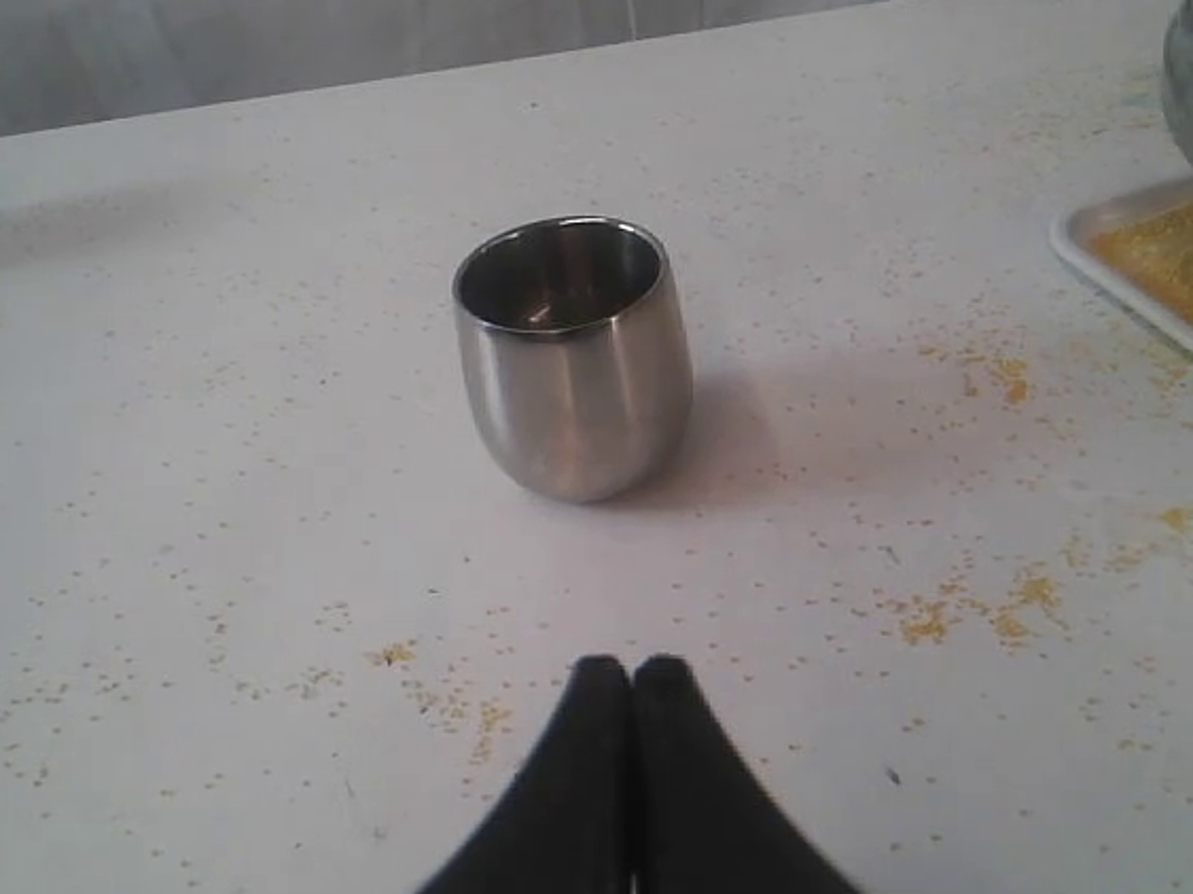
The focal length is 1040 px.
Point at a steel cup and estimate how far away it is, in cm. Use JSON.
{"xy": [573, 354], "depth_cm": 30.5}
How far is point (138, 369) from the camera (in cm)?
44.7
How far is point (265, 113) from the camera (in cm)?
65.8
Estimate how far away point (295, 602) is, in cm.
33.6
